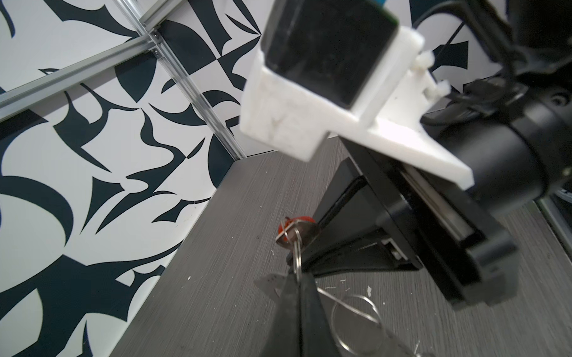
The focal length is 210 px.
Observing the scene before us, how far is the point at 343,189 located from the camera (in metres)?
0.117

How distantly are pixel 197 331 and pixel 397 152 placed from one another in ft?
1.457

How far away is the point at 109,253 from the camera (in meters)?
0.489

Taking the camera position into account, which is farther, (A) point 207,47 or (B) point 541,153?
(A) point 207,47

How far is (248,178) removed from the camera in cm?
66.8

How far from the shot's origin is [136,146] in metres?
0.564

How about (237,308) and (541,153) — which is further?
(237,308)

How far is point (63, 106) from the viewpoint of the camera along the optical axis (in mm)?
457

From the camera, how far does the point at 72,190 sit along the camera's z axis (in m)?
0.452

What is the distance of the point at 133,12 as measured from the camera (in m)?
0.574

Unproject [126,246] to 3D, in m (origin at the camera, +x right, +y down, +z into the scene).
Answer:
(-0.375, 0.149, 0.517)

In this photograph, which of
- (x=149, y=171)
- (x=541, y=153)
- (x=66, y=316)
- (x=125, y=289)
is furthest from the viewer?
(x=149, y=171)

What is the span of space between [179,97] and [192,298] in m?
0.557

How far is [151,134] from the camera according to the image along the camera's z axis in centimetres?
60.0

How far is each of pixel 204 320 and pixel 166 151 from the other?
1.468 feet

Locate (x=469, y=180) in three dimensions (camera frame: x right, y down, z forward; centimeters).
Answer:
(7.3, 0.1, 7.9)

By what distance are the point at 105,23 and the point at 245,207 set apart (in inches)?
22.22

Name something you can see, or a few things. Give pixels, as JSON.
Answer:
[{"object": "key ring", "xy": [356, 323]}]
